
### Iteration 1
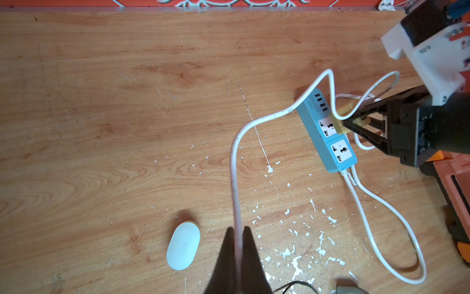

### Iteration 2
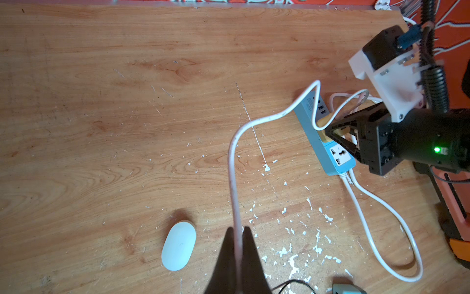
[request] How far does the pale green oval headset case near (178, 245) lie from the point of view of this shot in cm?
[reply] 23.3
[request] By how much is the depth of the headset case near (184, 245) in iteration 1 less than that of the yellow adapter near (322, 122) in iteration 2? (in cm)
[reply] 6.6
